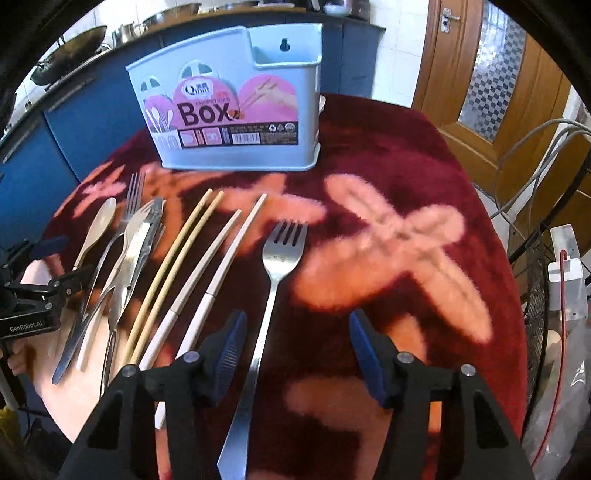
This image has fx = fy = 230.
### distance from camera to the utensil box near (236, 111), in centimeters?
16 cm

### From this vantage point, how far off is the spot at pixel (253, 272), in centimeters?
14 cm

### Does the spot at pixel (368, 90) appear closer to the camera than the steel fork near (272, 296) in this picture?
no

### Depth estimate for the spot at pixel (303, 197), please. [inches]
7 in

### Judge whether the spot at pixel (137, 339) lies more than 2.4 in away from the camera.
yes

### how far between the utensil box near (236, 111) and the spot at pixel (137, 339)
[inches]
7 in

